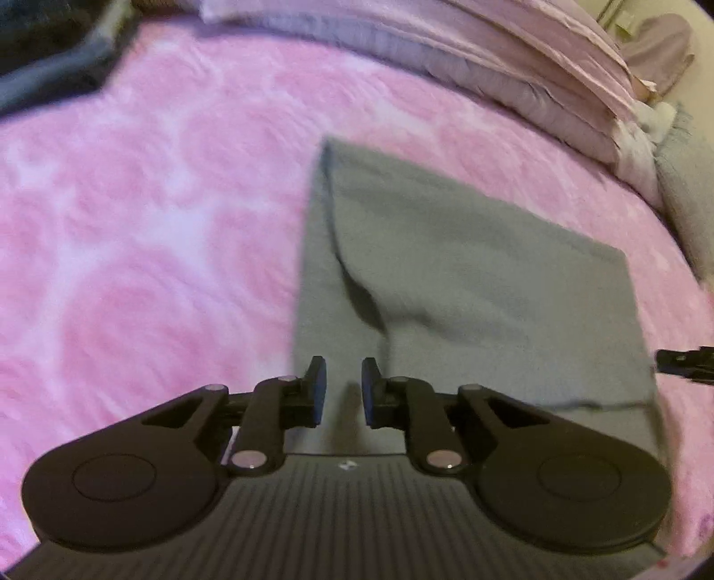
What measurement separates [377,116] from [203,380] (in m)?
0.280

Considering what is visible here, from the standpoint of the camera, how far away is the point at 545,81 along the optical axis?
0.367m

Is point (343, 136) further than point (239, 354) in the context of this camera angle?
Yes

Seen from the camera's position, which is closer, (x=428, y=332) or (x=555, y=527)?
(x=555, y=527)

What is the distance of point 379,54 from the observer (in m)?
0.375

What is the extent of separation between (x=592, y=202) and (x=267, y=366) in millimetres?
490

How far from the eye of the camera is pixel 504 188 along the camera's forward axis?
31.1 cm

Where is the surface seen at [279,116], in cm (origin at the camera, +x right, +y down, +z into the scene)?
(-6.0, -14.6, 25.8)

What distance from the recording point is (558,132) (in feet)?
1.414

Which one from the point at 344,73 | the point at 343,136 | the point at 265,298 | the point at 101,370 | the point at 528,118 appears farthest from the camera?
the point at 528,118

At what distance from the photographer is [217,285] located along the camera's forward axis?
173 millimetres

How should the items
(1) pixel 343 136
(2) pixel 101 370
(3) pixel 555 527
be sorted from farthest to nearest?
(1) pixel 343 136
(2) pixel 101 370
(3) pixel 555 527

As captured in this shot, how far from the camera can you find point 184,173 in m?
0.203

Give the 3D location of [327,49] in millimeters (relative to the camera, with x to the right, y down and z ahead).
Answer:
(-27, -299, 345)

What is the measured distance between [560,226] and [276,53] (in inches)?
14.93

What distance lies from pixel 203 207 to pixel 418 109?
0.865 feet

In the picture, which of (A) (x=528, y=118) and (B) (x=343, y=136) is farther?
(A) (x=528, y=118)

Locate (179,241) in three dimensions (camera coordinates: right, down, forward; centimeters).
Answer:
(-10.0, -2.6, 17.8)

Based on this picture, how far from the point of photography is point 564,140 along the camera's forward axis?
44.1 centimetres

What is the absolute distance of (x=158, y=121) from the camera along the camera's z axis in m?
0.219

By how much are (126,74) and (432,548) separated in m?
0.413

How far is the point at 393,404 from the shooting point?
0.325 feet

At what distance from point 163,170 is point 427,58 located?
0.375 meters
